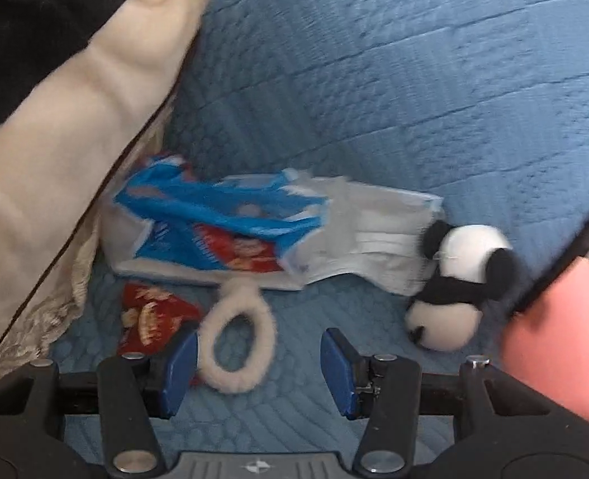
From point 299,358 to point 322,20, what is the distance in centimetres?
22.9

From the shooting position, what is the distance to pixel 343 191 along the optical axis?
0.326 m

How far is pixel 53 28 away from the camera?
146mm

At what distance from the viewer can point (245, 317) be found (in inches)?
10.88

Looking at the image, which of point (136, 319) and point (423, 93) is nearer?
point (136, 319)

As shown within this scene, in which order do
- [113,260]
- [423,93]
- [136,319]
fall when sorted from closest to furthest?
[136,319], [113,260], [423,93]

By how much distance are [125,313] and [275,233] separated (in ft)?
0.339

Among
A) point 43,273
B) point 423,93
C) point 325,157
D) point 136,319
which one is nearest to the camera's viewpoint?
point 43,273

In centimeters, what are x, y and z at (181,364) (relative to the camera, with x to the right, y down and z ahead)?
(-3.1, 3.5, 11.1)

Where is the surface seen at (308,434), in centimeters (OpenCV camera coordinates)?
(1.0, 12.0, 23.8)

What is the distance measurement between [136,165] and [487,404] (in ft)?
0.773

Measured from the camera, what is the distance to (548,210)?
0.311m

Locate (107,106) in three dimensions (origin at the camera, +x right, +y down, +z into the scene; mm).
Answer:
(-92, -66, 185)

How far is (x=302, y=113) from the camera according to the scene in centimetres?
30.0

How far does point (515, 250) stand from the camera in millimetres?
337

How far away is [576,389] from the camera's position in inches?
10.33

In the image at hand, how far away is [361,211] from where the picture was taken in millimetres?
343

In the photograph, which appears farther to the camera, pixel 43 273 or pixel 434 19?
pixel 434 19

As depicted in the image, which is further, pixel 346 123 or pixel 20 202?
pixel 346 123

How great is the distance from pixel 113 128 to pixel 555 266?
1.223 ft

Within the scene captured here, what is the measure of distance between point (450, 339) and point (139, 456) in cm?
29.2

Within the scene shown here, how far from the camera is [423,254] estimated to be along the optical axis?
1.121ft

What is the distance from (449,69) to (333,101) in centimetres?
8.8
